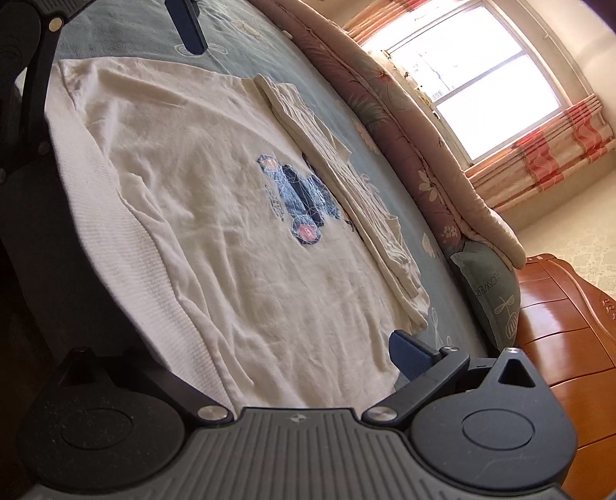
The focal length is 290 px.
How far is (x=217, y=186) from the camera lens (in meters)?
0.207

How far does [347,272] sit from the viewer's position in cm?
30.3

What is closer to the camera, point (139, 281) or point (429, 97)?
point (139, 281)

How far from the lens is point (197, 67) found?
0.277m

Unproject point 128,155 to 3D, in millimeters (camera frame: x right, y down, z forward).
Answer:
(-115, -73, 159)

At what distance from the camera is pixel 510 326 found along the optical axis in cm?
80.2

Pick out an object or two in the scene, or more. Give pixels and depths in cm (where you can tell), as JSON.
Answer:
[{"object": "hem", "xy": [127, 231], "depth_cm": 10.4}, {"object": "wooden headboard", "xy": [558, 327]}]

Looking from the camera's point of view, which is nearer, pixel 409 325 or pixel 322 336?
pixel 322 336

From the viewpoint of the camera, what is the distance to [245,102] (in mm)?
323

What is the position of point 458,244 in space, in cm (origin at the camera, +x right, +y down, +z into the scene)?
(58.2, -7.3, 92.6)

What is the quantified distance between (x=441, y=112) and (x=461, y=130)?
0.819ft

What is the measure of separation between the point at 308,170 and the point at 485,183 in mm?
2368

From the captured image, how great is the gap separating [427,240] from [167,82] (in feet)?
2.486

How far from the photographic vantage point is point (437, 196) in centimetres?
93.4

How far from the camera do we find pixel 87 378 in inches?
2.63

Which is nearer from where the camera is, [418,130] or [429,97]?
[418,130]

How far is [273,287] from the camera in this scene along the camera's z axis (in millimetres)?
209

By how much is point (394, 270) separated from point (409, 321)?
0.076 meters
